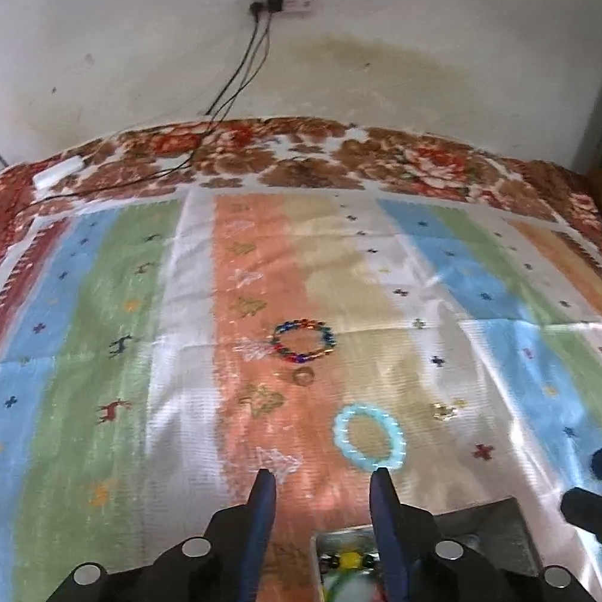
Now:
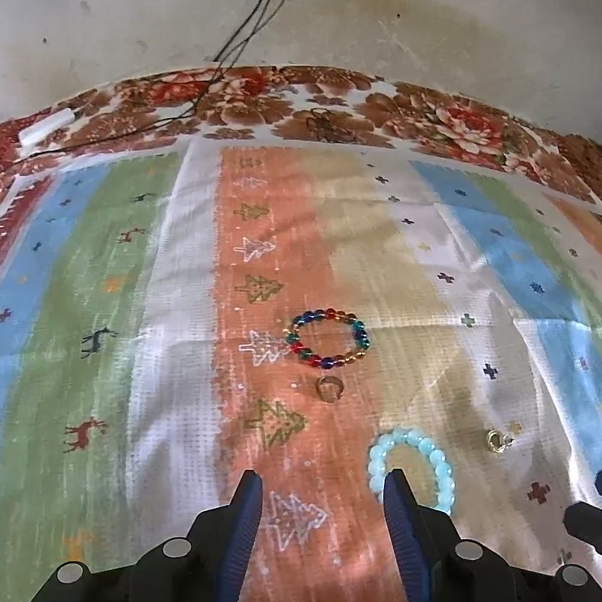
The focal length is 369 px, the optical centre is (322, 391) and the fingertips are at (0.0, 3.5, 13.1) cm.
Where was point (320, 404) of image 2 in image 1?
[297, 387]
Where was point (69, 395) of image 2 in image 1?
[100, 384]
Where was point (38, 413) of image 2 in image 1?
[72, 398]
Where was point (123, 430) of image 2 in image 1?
[144, 406]
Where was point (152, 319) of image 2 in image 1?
[165, 330]
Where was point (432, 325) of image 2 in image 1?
[387, 328]
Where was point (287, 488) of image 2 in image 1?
[270, 444]
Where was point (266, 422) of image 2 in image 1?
[254, 399]
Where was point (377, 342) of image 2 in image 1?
[342, 343]
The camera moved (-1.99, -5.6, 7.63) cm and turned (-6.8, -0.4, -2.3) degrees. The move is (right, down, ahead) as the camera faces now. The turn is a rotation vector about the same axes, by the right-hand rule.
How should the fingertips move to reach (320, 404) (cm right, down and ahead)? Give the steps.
Same point in image 1: (297, 387)
Lens distortion: small
Without the rotation = (297, 387) rotated by (6.8, 0.4, 2.3) degrees = (300, 342)
Disparity in y = 342 - 404 = -62 px
Pixels from centre = 342 - 391 = -49 px
Depth = (focal length * move down - pixels from centre * move ahead) / disparity = (369 * (-5.6) - (-49) * 7.63) / (-62) = (-2066.4 - (-373.87)) / (-62) = -1692.53 / (-62) = 27.3 cm
Right of the camera = (x - centre x) * depth / focal length = (320 - 322) * 27.3 / 369 = -0.1 cm
Down from the camera = (y - centre y) * depth / focal length = (404 - 391) * 27.3 / 369 = 1.0 cm
Offset = (right, down, depth) - fingertips = (-0.1, 1.0, 27.3) - (0.0, 3.5, 13.1) = (-0.1, -2.5, 14.2) cm
Between the fingers? no
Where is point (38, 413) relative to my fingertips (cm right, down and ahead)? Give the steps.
Same point in image 1: (72, 398)
Lens distortion: too large to triangulate
Estimated depth ≈ 22.3 cm
Right of the camera ≈ -22.0 cm
Down from the camera ≈ 1.7 cm
Offset = (right, down, depth) - fingertips = (-22.0, 1.7, 22.3) - (0.0, 3.5, 13.1) = (-22.0, -1.8, 9.2) cm
Between the fingers? no
